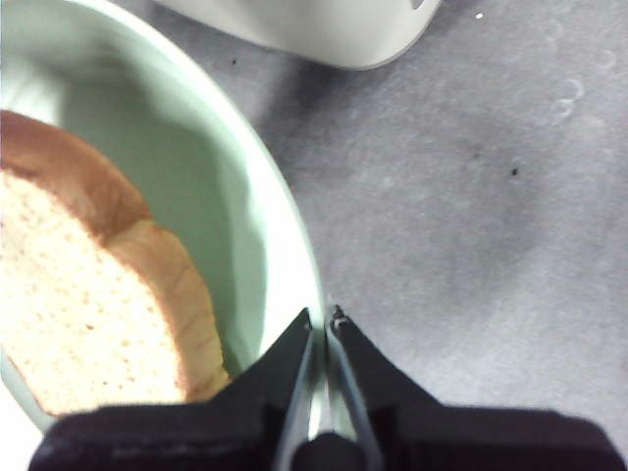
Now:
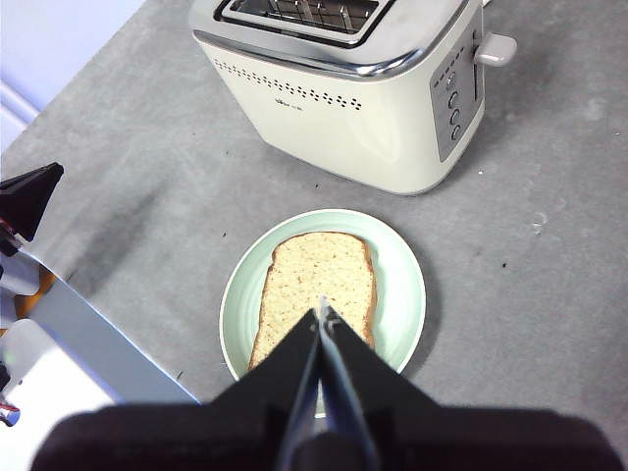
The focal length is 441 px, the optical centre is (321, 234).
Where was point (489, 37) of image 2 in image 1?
out of view
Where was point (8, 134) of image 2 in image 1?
out of view
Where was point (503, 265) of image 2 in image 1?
[513, 172]
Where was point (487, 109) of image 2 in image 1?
out of view
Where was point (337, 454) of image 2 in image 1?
on the gripper
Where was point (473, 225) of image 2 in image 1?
[468, 109]
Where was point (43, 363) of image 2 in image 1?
out of view
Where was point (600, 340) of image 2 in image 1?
out of view
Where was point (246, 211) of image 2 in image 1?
hidden
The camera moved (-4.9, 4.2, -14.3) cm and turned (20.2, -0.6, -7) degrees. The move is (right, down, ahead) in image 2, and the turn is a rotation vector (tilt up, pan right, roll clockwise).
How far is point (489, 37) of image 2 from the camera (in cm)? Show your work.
Same point in image 1: out of view, so can't triangulate
Depth by eye ≈ 36.1 cm
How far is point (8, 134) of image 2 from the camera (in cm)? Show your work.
Same point in image 1: out of view, so can't triangulate
Depth by eye ≈ 133.1 cm
